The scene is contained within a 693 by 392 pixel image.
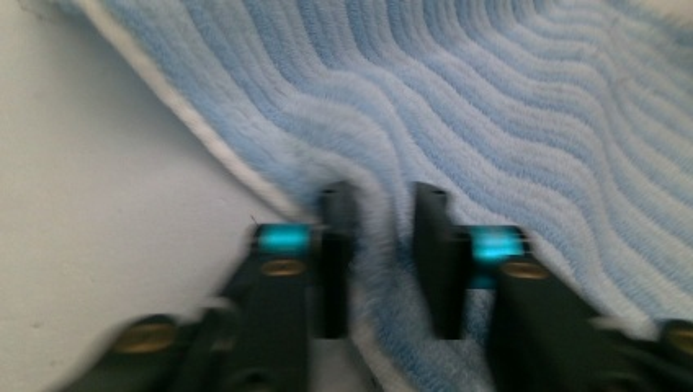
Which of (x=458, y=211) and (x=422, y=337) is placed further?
(x=458, y=211)

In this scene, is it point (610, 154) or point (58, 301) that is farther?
point (610, 154)

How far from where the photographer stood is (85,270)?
0.322ft

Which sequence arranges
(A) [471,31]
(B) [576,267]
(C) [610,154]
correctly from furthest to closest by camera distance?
(A) [471,31] > (C) [610,154] > (B) [576,267]

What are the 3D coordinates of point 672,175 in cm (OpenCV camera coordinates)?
(13.2, -0.8, 14.3)

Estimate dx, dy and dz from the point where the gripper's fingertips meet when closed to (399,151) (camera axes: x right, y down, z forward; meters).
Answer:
(0.008, -0.023, 0.006)

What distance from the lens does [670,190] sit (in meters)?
0.136

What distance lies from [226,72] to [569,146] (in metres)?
0.131

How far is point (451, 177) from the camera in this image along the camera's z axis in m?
0.118

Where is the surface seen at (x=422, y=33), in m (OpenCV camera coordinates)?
(0.035, -0.074, 0.162)

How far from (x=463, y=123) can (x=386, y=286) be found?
0.079m

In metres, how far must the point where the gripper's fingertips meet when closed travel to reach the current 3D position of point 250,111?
0.053

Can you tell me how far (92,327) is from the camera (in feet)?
0.298

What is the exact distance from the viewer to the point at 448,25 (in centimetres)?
16.9

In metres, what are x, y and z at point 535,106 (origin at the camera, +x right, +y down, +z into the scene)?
(0.083, -0.039, 0.156)

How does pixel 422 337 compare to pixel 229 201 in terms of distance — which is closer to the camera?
pixel 422 337

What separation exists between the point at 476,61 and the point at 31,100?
18.1 cm

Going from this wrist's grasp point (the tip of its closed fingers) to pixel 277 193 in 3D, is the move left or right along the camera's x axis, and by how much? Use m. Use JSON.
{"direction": "left", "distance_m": 0.029}

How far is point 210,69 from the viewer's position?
10.6 cm

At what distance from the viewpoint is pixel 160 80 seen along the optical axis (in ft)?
0.322

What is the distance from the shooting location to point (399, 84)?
14.6cm

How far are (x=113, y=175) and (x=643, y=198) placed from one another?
0.186m

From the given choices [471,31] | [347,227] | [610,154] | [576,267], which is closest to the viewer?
[347,227]

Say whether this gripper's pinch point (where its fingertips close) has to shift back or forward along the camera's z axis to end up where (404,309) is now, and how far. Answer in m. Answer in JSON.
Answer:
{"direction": "back", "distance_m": 0.027}

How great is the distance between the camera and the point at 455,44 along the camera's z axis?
0.170m

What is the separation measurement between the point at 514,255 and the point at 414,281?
2.7 centimetres
